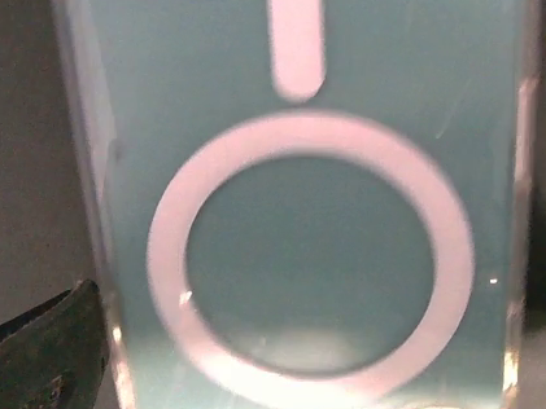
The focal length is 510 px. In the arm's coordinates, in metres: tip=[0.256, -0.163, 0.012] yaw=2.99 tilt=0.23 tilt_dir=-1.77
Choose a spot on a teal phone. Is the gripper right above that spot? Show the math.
Teal phone: at (296, 9)
Going straight down, the gripper lands at: (339, 317)
Gap right in the picture ~ -0.006 m
Gap up in the picture ~ 0.056 m
Picture right, in the arm's axes = (cos(yaw), sin(yaw)) = (cos(2.99), sin(2.99)) = (-0.989, 0.151)
Picture up, in the arm's axes = (-sin(yaw), cos(yaw)) = (-0.151, -0.989)
Move = gap right * picture right + gap up * picture up = -0.006 * (-0.989, 0.151) + 0.056 * (-0.151, -0.989) = (-0.003, -0.056) m
New position = tip + move = (0.256, -0.163) + (-0.003, -0.056) = (0.253, -0.219) m
Length of the move = sqrt((-0.003)**2 + (-0.056)**2) = 0.056 m
Lined up (within 0.02 m)? 0.056 >= 0.02, so no
